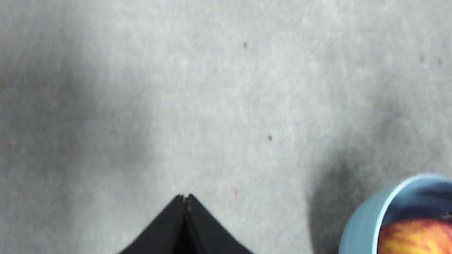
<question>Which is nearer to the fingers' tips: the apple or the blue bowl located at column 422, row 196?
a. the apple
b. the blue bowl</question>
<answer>a</answer>
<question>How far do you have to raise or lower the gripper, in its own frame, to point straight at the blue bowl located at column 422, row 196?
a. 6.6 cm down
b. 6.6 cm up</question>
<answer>a</answer>
